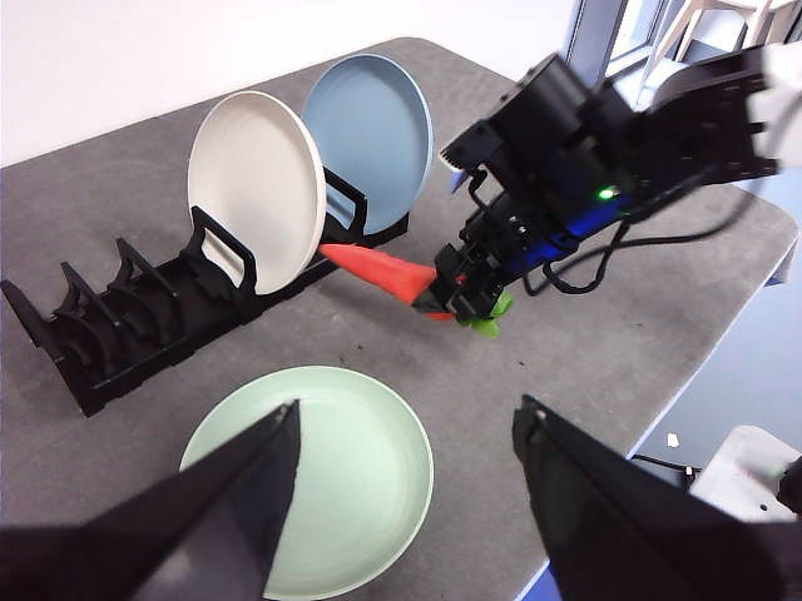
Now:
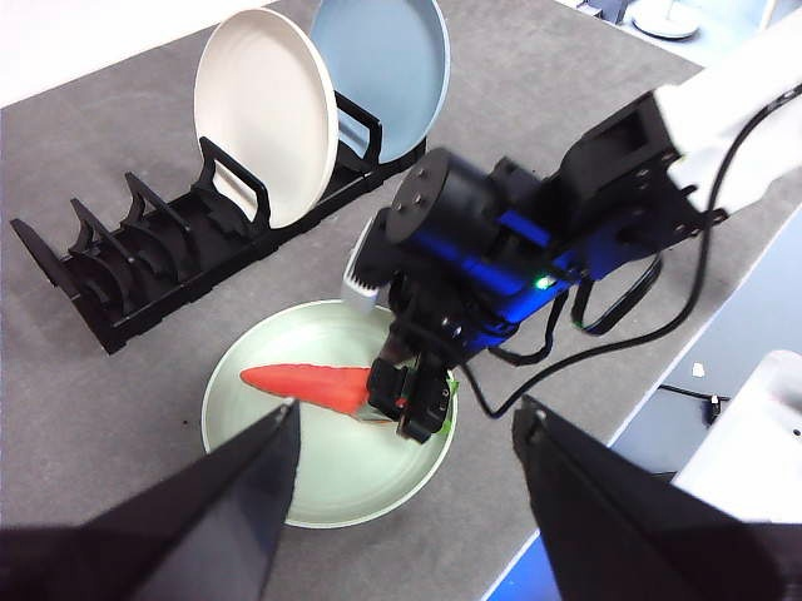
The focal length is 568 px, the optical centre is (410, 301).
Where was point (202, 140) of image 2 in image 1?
[194, 209]
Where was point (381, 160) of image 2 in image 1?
[366, 232]
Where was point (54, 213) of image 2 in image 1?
[42, 274]
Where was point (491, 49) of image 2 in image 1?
hidden
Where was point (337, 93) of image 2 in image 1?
[326, 168]
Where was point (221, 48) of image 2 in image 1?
[217, 125]
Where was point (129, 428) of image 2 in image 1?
[102, 494]
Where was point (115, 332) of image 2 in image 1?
[95, 394]
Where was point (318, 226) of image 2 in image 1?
[302, 293]
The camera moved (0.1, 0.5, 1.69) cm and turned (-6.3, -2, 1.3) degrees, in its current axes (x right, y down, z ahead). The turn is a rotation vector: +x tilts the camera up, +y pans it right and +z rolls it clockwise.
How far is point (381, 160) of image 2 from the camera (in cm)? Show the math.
In image 1: (366, 232)
Lens distortion: small
Corrected for the turn = (366, 232) rotated by (6.3, 2, -1.3) degrees = (383, 169)
Disparity in y = 169 - 160 = 9 px, too small to triangulate
Depth ≈ 62.8 cm
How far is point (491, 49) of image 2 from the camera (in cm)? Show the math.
In image 1: hidden, so can't triangulate
Depth ≈ 84.9 cm
